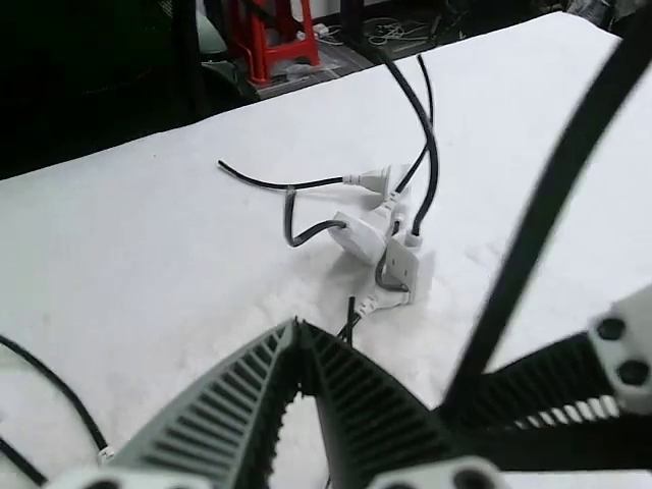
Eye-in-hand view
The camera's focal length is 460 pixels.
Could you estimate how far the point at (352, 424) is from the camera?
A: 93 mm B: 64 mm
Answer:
A
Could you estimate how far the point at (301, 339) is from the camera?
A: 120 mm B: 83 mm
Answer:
A
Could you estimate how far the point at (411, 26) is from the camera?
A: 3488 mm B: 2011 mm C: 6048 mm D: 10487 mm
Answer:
B
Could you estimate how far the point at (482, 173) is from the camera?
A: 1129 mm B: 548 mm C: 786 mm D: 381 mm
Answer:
D
